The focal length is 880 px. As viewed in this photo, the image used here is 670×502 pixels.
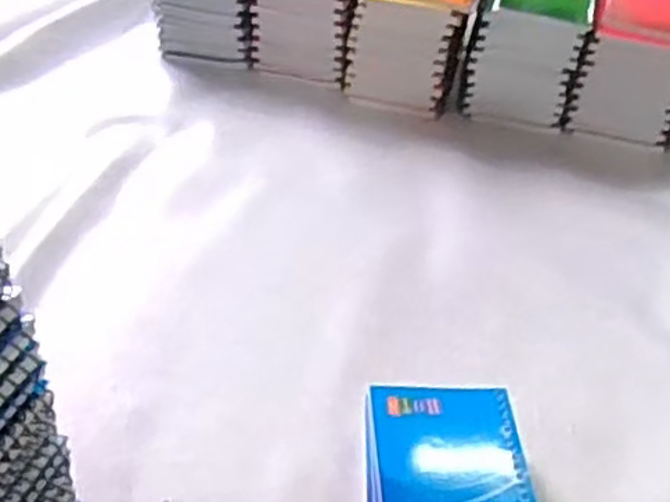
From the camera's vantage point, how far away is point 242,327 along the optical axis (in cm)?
57.0

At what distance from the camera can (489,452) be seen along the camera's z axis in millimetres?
477

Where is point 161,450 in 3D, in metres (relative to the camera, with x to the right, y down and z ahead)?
(-0.099, 0.114, 0.499)

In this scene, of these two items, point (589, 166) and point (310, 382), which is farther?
point (589, 166)

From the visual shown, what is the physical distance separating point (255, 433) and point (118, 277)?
0.505 feet

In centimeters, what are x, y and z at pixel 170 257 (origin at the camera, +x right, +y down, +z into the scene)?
(-11.5, 0.5, 61.0)

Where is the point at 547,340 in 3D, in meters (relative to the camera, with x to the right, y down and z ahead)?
(0.143, 0.061, 0.596)

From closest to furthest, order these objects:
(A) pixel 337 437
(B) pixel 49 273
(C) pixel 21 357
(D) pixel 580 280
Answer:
(C) pixel 21 357, (A) pixel 337 437, (B) pixel 49 273, (D) pixel 580 280

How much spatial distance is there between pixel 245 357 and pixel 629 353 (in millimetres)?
258

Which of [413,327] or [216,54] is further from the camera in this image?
[216,54]

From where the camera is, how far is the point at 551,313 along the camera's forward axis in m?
0.617

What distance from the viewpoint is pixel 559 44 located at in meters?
0.743

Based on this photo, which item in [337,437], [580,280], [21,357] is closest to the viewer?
[21,357]

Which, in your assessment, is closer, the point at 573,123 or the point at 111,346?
the point at 111,346

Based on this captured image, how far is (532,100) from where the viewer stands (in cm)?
78.4

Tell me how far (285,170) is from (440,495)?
1.073 ft

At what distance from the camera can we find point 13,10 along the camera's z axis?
2.918 feet

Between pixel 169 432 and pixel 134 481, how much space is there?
0.037 m

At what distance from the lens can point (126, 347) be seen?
1.791 ft

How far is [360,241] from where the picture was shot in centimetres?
64.6

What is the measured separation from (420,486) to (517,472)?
0.176 ft

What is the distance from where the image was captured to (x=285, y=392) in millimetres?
534

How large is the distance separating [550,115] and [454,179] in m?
0.134
